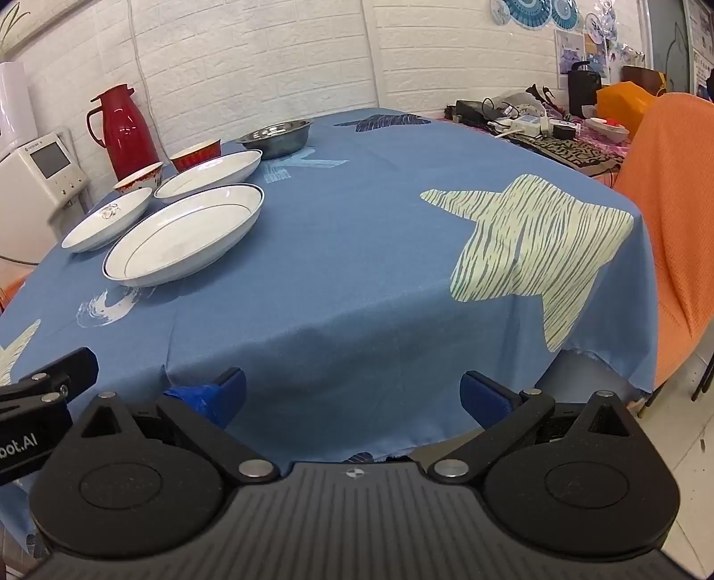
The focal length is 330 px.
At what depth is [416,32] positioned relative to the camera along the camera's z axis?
82.3cm

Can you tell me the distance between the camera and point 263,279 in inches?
9.47

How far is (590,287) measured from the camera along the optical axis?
0.816 ft

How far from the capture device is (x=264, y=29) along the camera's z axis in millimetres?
710

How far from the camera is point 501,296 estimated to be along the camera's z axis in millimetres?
220

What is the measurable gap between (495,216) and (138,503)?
11.44 inches

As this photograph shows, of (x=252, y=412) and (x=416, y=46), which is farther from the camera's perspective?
(x=416, y=46)

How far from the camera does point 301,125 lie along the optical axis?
561 millimetres

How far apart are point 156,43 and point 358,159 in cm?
79.7

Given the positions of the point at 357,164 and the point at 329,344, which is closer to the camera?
the point at 329,344

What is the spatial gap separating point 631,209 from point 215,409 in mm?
385

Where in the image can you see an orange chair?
[670, 223]

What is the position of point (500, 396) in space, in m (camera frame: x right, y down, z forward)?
(0.047, 0.034, 0.098)

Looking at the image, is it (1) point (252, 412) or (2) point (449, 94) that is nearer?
(1) point (252, 412)

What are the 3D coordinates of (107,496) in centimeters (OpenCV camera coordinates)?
(-4.4, 3.6, 3.8)

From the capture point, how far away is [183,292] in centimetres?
24.6

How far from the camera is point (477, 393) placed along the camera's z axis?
0.12 metres

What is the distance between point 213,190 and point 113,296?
0.556 ft
